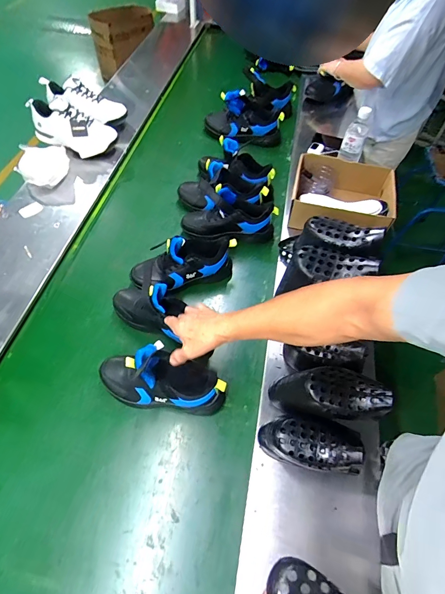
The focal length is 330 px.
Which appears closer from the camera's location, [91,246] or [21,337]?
[21,337]

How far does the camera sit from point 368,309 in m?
0.384

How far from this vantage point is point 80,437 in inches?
25.48

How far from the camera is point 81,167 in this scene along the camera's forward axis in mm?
1161

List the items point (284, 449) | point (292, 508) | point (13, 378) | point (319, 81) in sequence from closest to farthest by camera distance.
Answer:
point (284, 449), point (292, 508), point (13, 378), point (319, 81)

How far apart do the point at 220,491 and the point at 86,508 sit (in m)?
0.240

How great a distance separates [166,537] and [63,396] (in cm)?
34.6

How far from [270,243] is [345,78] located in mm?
733

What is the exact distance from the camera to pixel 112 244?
0.908 metres

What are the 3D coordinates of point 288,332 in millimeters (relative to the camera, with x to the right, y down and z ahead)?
(95, 50, 470)

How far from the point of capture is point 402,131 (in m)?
1.196

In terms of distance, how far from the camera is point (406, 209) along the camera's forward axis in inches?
70.62

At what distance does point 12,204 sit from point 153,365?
74.0 cm

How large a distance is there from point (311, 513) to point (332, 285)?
42.0cm

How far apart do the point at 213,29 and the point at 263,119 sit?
3.920 ft

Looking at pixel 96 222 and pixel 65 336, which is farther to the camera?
pixel 96 222

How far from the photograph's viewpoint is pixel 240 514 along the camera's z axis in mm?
597

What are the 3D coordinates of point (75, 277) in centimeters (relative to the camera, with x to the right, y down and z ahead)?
(-39.3, -5.1, 87.4)

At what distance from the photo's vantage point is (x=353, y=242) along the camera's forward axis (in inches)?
24.53

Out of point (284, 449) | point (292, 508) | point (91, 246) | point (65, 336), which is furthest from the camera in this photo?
point (91, 246)

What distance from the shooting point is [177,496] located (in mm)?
606

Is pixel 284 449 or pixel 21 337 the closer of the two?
pixel 284 449

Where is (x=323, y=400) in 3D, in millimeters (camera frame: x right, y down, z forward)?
(152, 156, 497)
